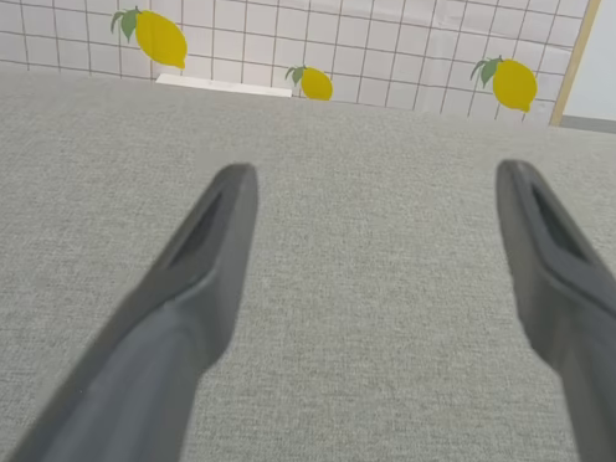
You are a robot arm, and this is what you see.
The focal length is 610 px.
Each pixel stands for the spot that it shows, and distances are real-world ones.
Estimate the distance that separates pixel x=484, y=3 and pixel x=581, y=139. Tell me briefly. -> Straight line: 50.3 cm.
Estimate the distance that separates pixel x=143, y=191 and pixel x=597, y=431. Tell me briefly. -> Straight line: 30.7 cm.
Estimate the distance that separates pixel x=605, y=98 and pixel x=501, y=334. Tell me briefly. -> Straight line: 103.1 cm.
